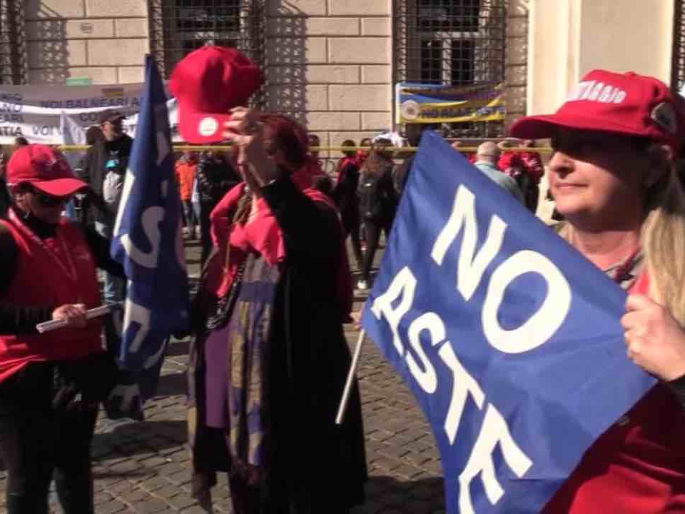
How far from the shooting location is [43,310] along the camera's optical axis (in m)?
2.89

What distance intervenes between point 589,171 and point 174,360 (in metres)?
5.38

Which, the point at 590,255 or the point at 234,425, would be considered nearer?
the point at 590,255

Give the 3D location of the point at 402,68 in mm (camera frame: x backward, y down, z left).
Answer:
(-13584, -2979, -953)

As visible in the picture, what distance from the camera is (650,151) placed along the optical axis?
1595 mm

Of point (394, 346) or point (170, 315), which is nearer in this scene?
point (394, 346)

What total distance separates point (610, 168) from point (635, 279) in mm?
213

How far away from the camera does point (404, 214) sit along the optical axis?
83.2 inches

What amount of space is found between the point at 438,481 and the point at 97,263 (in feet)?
6.32

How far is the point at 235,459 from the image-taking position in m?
2.85

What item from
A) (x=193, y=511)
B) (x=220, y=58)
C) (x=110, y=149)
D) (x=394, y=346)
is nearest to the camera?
(x=394, y=346)

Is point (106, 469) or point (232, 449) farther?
point (106, 469)

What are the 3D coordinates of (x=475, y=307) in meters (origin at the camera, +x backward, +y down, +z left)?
(-1.72, 0.10, -0.27)

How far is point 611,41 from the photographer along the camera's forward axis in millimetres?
12266

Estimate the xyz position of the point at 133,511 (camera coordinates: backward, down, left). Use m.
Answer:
(-3.87, 1.13, 0.93)

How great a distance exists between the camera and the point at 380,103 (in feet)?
44.7

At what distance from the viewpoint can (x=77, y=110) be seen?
1259 cm

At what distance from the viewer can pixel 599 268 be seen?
1509mm

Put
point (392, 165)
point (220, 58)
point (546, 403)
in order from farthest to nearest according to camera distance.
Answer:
point (392, 165) → point (220, 58) → point (546, 403)

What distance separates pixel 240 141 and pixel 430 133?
2.37 ft

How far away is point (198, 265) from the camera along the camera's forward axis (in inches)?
447

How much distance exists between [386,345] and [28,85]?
1242 centimetres

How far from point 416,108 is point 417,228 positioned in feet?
37.8
